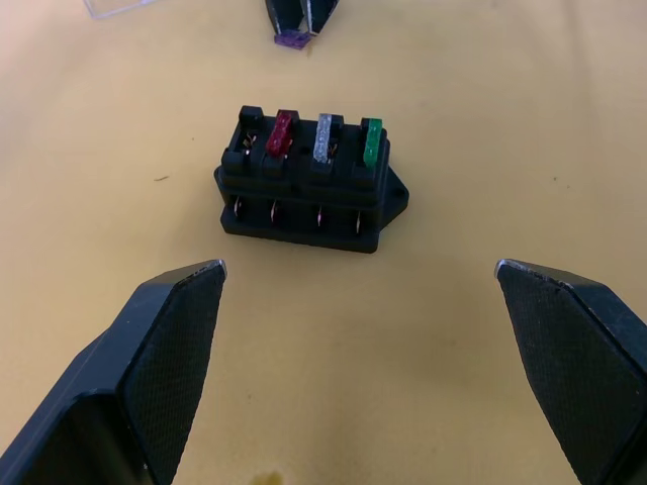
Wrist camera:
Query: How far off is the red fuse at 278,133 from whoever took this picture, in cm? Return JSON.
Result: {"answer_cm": 15}
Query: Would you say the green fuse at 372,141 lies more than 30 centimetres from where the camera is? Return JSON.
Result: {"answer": false}
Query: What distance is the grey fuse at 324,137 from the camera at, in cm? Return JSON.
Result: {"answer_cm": 14}
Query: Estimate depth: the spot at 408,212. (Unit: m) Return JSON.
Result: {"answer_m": 0.17}
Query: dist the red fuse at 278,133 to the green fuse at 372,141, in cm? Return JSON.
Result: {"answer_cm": 3}
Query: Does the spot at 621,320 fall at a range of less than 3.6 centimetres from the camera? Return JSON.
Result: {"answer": false}
